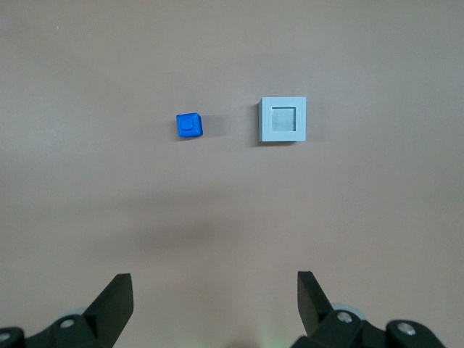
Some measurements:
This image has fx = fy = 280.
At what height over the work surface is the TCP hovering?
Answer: The drop is 515 millimeters.
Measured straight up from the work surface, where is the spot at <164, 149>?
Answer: Its height is 0 millimeters.
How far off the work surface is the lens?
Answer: The camera is at 663 millimeters.
